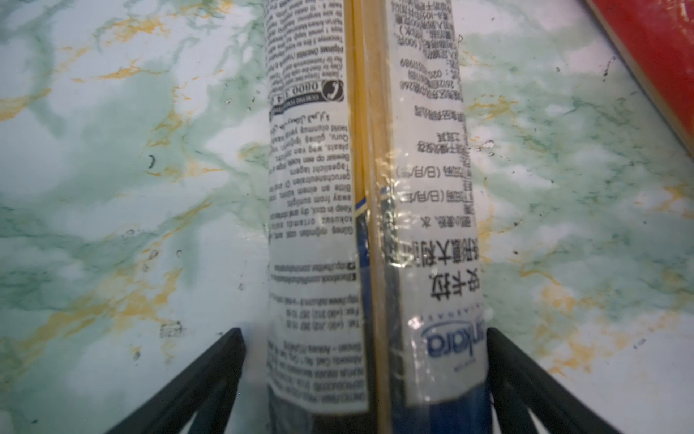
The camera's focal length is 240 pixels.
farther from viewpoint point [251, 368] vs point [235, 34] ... point [235, 34]
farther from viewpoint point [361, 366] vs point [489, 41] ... point [489, 41]
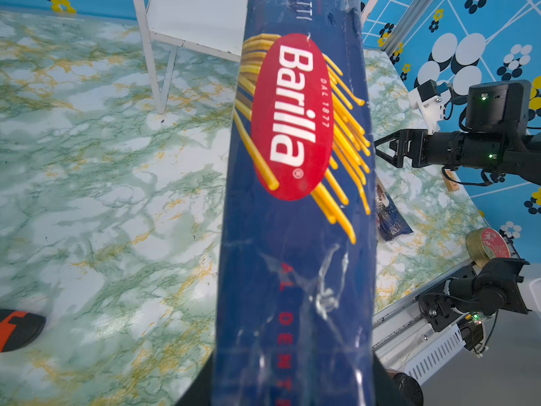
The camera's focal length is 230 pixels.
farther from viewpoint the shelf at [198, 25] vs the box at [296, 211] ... the shelf
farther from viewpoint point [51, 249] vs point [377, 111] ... point [377, 111]
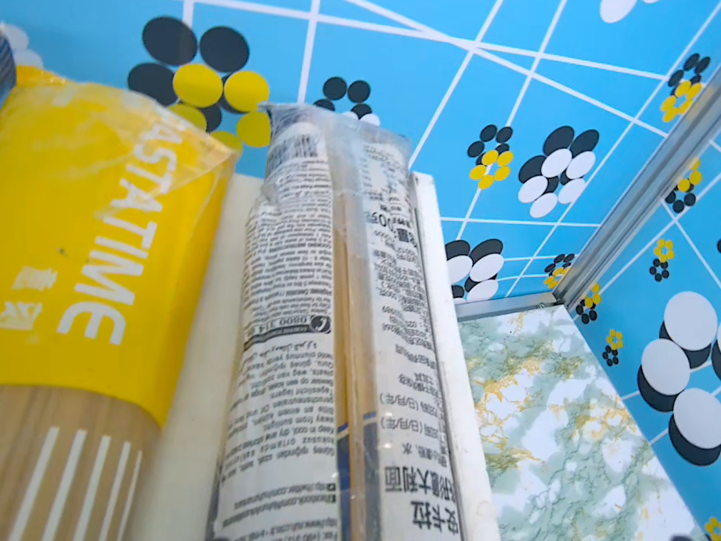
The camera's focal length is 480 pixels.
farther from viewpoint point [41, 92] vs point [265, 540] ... point [41, 92]
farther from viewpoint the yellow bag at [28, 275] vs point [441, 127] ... point [441, 127]
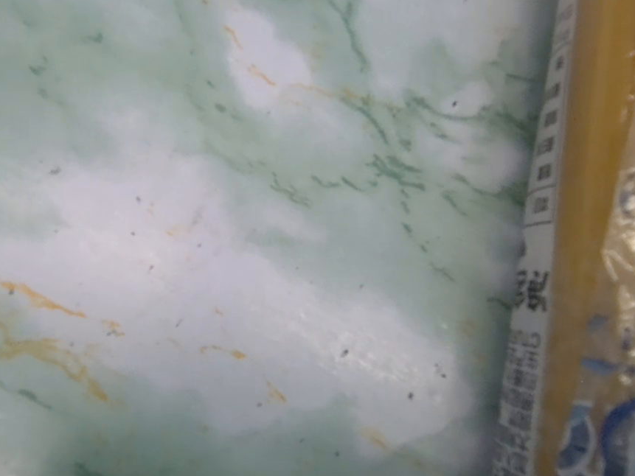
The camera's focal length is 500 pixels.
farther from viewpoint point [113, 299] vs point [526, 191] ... point [526, 191]
